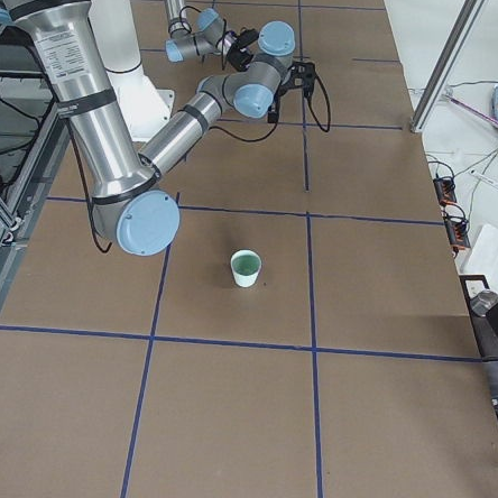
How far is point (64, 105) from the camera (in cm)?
63.8
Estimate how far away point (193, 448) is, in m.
0.888
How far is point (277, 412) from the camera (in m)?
0.929
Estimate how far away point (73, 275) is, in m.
1.122
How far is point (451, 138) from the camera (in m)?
1.572
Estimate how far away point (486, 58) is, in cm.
187.0
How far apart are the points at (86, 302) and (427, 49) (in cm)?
182.5
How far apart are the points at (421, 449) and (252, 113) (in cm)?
80.4
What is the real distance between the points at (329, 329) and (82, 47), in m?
0.818
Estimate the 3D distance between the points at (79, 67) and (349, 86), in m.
1.219
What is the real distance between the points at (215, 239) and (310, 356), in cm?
40.6
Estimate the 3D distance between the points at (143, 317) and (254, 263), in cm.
31.7
